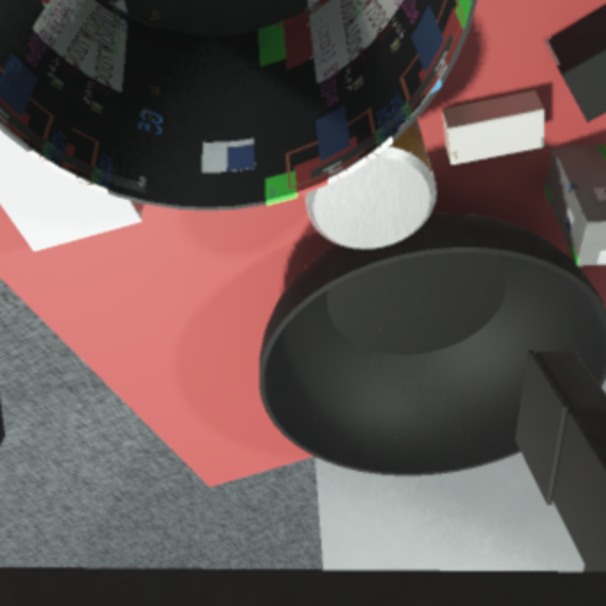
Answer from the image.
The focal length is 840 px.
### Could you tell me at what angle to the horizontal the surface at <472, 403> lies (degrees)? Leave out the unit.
55

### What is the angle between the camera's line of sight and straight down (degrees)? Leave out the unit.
46

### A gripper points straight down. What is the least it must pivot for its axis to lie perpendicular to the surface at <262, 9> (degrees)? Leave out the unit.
0

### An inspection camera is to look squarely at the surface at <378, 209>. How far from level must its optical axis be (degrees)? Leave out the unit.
90

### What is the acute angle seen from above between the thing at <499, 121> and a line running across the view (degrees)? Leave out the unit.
11

